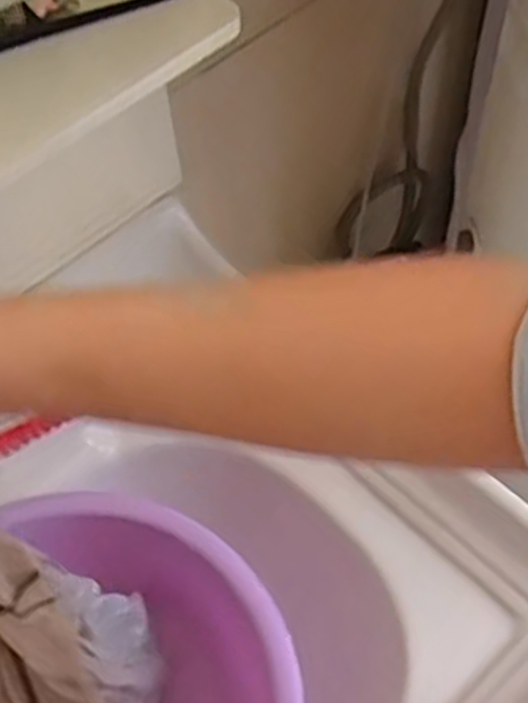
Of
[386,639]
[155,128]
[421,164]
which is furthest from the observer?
[421,164]

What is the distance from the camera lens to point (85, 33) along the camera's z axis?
53.1cm

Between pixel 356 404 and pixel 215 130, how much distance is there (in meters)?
0.55

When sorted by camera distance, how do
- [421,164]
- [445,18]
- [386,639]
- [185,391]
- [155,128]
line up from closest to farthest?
[185,391], [386,639], [155,128], [445,18], [421,164]

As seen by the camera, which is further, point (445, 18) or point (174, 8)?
point (445, 18)

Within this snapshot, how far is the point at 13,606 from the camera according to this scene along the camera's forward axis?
1.279ft

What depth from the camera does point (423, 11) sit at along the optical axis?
858 millimetres

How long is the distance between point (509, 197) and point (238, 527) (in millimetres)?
396

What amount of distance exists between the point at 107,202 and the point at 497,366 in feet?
1.47

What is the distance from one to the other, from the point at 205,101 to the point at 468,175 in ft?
0.79

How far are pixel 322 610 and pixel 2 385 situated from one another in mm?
395

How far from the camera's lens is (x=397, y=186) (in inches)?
40.63

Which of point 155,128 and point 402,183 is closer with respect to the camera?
point 155,128

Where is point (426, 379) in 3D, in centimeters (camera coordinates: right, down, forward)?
(5.4, 0.9, 30.0)

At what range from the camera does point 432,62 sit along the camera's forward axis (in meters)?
0.92

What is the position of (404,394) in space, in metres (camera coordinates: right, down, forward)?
(0.047, 0.015, 0.302)

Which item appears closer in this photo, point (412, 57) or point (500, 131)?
point (500, 131)

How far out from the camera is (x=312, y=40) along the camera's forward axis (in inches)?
32.14

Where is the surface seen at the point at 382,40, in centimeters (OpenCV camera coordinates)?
(11.1, -29.4, 85.2)

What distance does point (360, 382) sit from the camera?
0.982 ft

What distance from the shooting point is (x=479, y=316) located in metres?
0.30

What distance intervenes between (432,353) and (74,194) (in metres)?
0.43

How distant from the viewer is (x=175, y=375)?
28.7 centimetres
